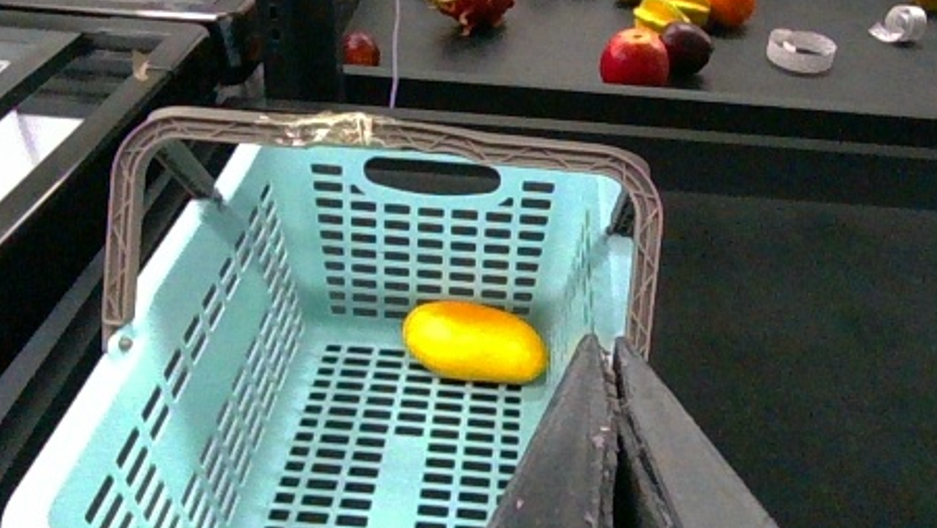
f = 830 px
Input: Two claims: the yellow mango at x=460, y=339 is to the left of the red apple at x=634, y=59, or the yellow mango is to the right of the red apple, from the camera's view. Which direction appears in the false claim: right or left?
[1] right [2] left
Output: 1
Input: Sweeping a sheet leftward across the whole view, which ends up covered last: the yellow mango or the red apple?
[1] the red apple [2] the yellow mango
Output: 2
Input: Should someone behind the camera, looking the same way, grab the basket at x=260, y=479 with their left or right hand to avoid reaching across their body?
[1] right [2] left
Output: 2
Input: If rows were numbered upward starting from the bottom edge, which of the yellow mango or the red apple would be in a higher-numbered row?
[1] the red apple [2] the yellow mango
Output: 1
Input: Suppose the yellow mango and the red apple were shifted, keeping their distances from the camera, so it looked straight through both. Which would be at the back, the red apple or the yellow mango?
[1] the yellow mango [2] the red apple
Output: 2
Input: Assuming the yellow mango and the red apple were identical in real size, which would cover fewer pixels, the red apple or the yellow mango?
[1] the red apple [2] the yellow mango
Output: 1
